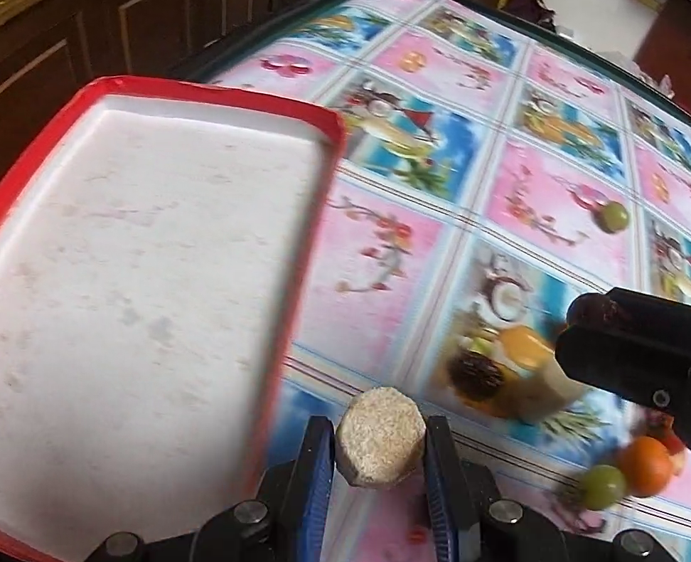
what's the real distance the surface at (x=256, y=131) to the surface at (x=399, y=293)
Reply in plain English.
Looks like 163 mm.

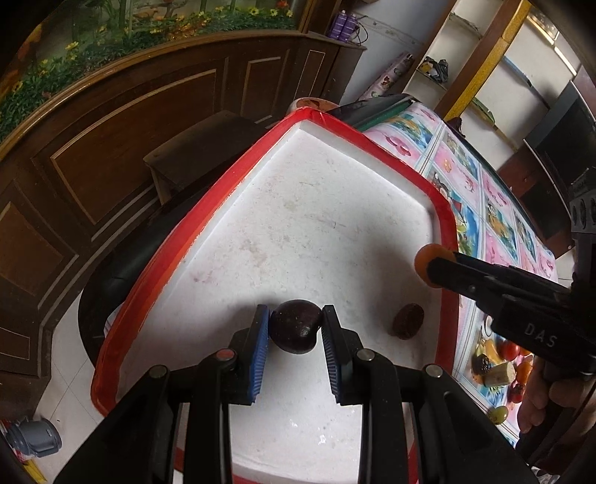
what's the real distance the surface at (x=301, y=430) to the surface at (x=342, y=426)
Reply in plain English.
Looks like 28 mm.

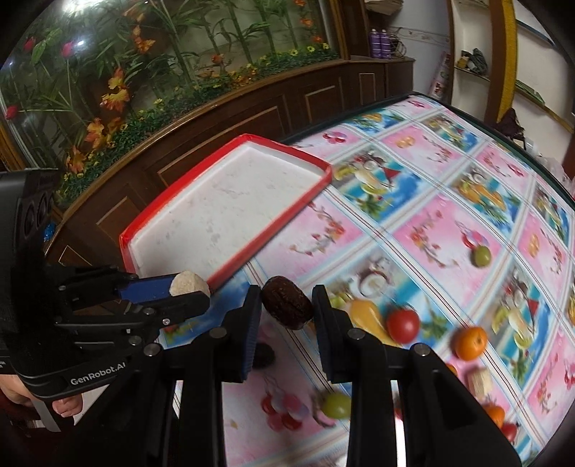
what's the real distance the surface at (x=402, y=299) to the surface at (x=298, y=300)
Reply in plain English.
Looks like 148 mm.

